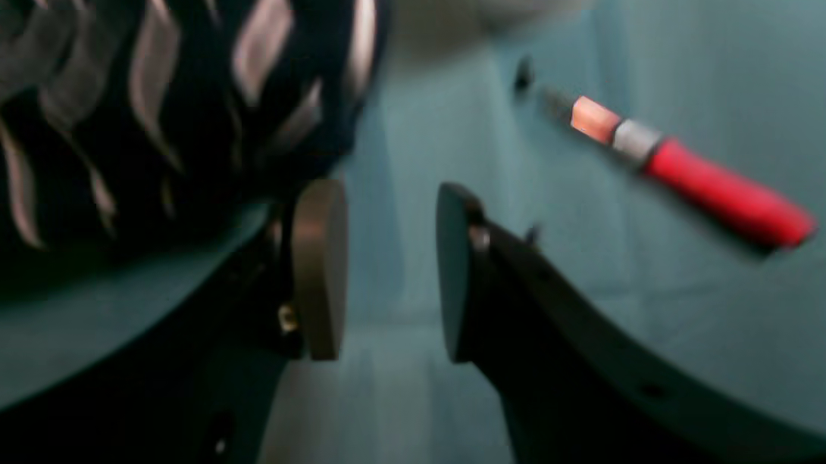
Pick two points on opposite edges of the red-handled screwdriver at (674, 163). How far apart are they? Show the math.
Real span ≈ 16.1 cm
Endpoints: (548, 90), (805, 240)
Apparent span = √((805 - 548)² + (240 - 90)²) = 298 px
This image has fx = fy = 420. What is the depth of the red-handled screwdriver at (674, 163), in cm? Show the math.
Distance from the camera = focal length · real span / apparent span = 420 · 16.1 / 298 = 22.7 cm
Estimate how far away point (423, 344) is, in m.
0.203
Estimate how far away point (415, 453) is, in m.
0.197
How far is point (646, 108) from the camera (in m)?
0.223
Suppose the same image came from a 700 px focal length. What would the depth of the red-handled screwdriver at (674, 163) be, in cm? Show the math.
Distance from the camera = focal length · real span / apparent span = 700 · 16.1 / 298 = 37.8 cm
